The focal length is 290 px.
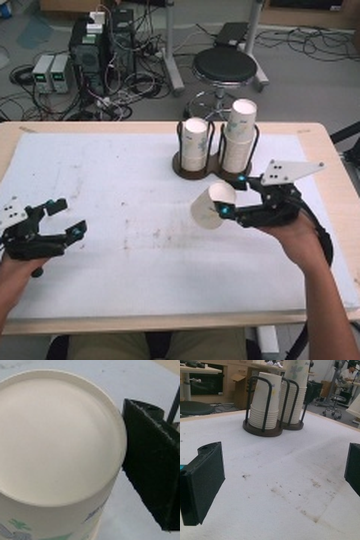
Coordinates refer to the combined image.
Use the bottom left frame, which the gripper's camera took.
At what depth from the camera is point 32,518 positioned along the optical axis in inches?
3.56

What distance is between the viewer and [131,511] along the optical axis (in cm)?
29.3

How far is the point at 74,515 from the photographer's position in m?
0.095

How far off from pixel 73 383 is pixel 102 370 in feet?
1.238

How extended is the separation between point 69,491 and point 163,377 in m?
0.418

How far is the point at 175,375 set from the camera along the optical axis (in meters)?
0.482

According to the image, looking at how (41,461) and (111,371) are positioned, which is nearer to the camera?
(41,461)

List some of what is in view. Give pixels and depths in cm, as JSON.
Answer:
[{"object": "cup", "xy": [46, 471], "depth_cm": 9.0}]

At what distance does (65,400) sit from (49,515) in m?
0.040

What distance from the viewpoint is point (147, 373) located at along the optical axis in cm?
47.4

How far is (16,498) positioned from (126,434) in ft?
0.155

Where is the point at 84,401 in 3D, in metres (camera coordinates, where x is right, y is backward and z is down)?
(-0.002, -0.105, -0.017)

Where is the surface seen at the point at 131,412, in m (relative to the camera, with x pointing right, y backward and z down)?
(0.014, -0.108, -0.014)

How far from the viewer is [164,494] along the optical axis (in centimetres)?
8.9

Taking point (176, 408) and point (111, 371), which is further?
point (111, 371)

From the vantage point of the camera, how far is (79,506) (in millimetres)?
91

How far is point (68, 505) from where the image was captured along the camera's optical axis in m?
0.087
